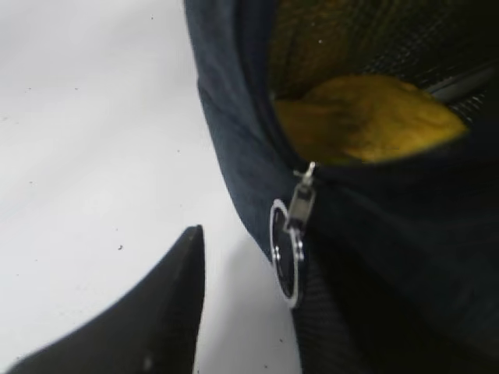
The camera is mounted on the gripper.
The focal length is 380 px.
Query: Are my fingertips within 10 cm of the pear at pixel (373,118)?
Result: yes
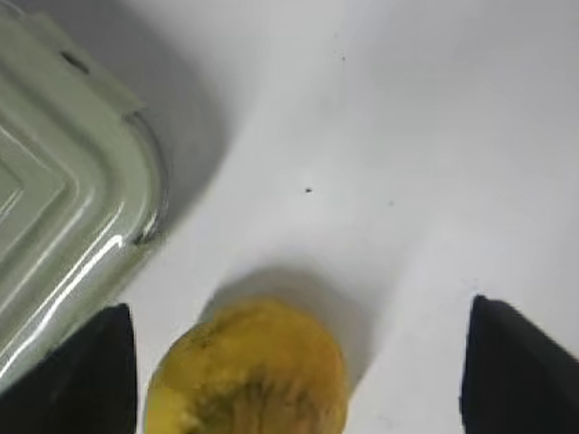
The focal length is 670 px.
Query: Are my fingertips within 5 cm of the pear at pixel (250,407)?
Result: no
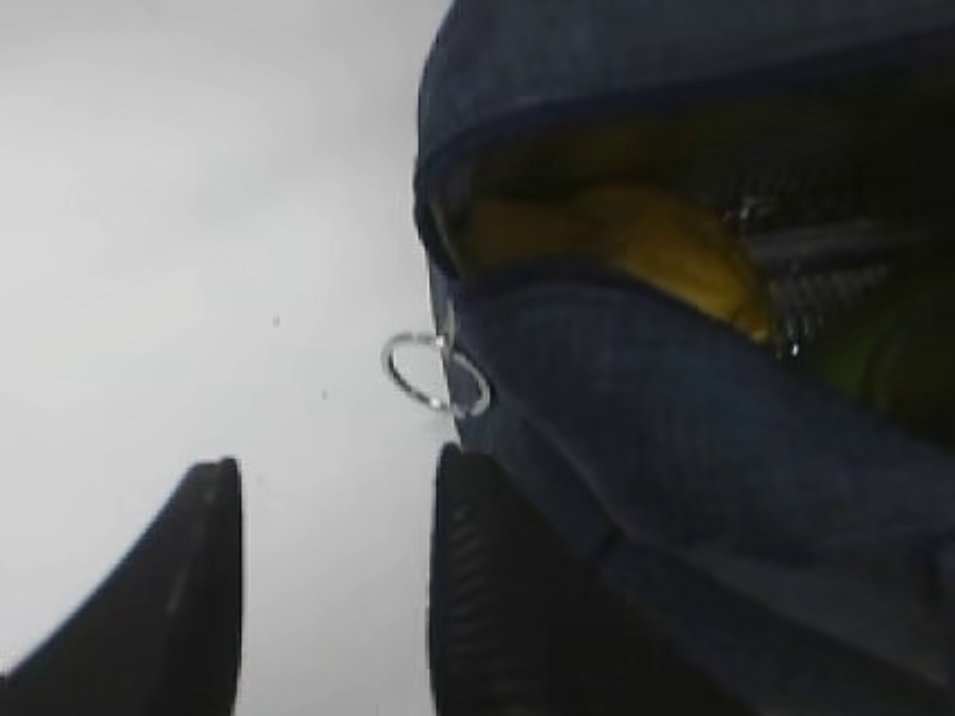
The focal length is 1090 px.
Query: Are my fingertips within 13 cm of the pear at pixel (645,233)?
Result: no
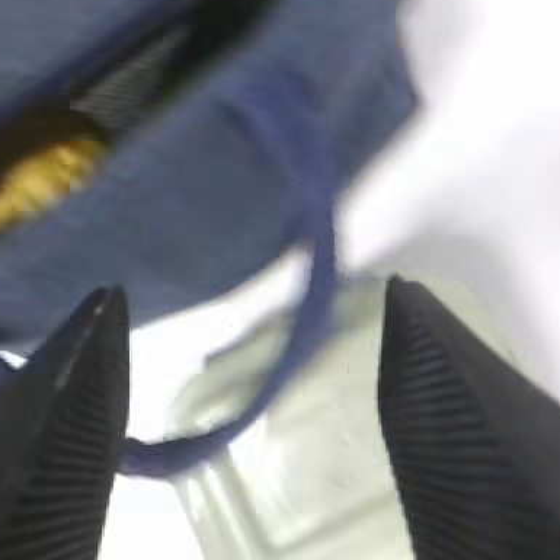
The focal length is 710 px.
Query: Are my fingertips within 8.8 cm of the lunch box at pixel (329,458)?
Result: no
